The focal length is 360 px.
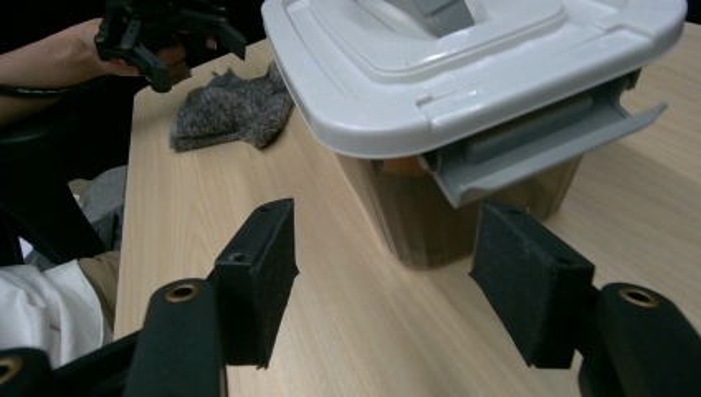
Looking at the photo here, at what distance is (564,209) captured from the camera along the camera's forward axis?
0.809 ft

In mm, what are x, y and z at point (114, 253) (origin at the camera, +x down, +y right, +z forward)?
(70, -299, 452)

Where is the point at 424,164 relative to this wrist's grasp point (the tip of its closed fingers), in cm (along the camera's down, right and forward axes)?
(-2.0, 2.1, 3.3)

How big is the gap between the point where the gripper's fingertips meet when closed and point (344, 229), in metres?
0.169

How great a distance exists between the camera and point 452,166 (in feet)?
0.489

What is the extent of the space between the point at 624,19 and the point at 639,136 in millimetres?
175

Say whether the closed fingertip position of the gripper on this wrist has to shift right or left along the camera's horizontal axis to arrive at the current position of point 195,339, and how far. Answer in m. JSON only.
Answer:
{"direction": "left", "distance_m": 0.032}

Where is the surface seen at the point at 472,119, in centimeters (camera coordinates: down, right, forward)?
(-2.9, 4.5, 13.2)

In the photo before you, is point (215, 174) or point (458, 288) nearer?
point (458, 288)

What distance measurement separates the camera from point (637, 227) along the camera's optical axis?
0.738 feet

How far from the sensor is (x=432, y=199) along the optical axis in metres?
0.181

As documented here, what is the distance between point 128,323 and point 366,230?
19.0cm

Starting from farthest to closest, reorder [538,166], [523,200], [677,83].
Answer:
[677,83]
[523,200]
[538,166]

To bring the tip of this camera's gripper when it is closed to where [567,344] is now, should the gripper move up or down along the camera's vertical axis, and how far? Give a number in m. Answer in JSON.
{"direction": "down", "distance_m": 0.023}

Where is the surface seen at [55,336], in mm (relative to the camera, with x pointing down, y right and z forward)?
(132, -281, 340)

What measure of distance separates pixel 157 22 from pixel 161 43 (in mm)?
30

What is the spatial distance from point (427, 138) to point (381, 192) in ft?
0.186

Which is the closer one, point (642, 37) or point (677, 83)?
point (642, 37)

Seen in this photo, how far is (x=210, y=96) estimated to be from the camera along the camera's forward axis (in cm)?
39.3

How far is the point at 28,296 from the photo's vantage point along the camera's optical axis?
13.94 inches

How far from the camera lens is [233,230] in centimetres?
30.7

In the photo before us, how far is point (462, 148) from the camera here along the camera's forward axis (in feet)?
0.490

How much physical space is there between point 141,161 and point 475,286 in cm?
39.6

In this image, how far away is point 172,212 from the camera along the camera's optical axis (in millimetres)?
344

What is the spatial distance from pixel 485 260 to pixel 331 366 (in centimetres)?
14.8

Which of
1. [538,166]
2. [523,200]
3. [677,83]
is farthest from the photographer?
[677,83]
